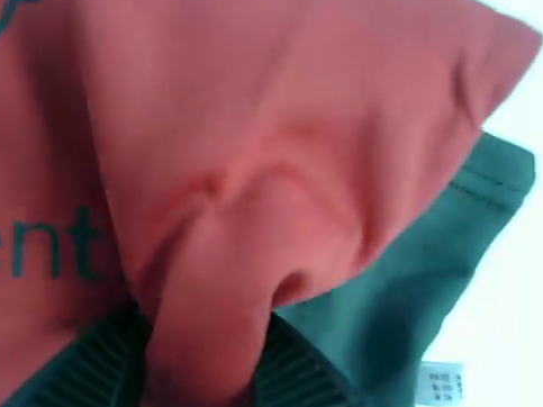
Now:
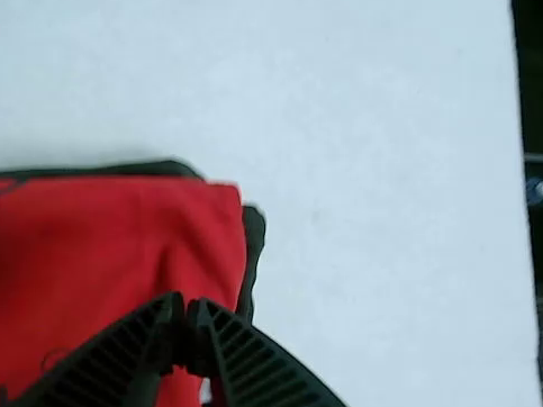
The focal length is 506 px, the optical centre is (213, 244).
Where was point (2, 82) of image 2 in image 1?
out of view
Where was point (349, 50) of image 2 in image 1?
out of view
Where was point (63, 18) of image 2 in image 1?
out of view
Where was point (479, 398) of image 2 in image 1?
out of view
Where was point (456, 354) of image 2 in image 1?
out of view
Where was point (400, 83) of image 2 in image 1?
out of view
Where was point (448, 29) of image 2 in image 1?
out of view
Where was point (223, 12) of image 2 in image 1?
out of view
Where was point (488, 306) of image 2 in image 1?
out of view
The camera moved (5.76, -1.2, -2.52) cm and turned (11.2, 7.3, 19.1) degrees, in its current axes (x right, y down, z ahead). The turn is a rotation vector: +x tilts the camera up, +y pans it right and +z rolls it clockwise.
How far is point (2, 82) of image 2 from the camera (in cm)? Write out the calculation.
Match in image 1: out of view, so can't triangulate
Estimated depth ≈ 20.8 cm
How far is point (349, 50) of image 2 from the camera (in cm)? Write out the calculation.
Match in image 1: out of view, so can't triangulate
Estimated depth ≈ 28.1 cm
